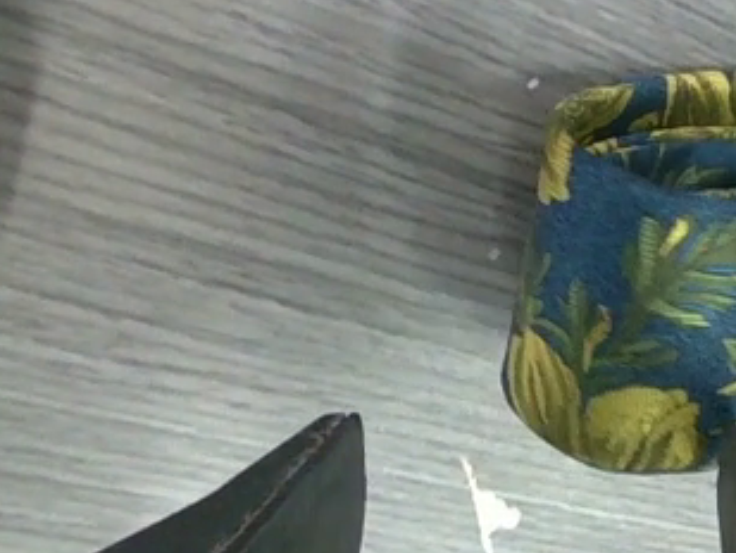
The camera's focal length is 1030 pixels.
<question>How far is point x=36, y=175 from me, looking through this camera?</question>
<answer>16.5 cm</answer>
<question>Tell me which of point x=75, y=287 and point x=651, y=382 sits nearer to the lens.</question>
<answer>point x=651, y=382</answer>
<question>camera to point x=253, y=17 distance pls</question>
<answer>16.1 cm</answer>
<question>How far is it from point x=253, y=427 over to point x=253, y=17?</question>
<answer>6.9 cm</answer>
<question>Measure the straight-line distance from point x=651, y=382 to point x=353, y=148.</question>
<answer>6.1 cm</answer>
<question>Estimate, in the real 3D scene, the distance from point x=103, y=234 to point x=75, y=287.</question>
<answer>1.0 cm</answer>
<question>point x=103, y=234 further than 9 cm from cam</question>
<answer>yes</answer>
